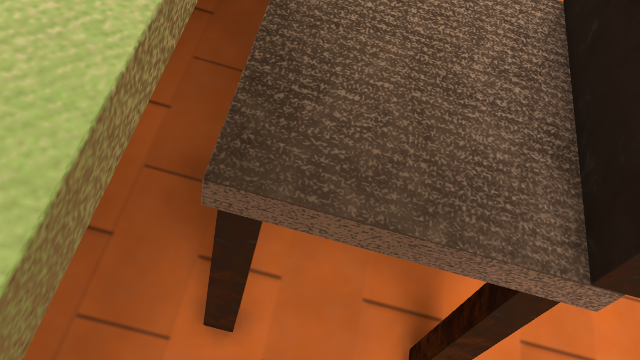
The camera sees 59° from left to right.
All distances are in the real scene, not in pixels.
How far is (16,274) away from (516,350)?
99.0 centimetres

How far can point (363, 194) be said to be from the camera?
0.576m

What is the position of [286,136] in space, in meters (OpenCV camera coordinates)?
(-0.035, -0.045, 0.595)

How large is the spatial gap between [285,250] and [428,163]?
480 millimetres

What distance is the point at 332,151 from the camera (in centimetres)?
59.7

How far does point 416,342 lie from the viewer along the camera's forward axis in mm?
994

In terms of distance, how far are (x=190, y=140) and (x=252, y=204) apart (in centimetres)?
59.5

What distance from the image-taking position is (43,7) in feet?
0.822

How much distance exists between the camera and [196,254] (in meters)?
0.996

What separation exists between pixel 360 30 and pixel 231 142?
242mm

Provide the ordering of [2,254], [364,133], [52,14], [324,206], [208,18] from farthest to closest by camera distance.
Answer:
[208,18] → [364,133] → [324,206] → [52,14] → [2,254]

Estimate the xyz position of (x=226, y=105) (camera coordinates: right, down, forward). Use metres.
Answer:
(-0.195, -0.155, 1.188)

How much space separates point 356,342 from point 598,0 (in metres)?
0.633

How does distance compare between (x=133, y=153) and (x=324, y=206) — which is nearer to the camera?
(x=324, y=206)

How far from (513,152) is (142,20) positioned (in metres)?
0.496

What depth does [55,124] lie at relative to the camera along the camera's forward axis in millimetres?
220

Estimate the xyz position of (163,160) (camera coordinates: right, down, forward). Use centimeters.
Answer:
(-29.8, -3.7, 108.5)

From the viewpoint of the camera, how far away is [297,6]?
708 millimetres

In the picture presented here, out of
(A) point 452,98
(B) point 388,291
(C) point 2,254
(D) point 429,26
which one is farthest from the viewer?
(B) point 388,291

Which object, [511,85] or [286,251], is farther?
[286,251]

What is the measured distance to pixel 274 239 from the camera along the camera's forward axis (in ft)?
3.424

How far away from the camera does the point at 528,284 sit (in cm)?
59.5

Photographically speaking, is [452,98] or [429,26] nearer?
[452,98]
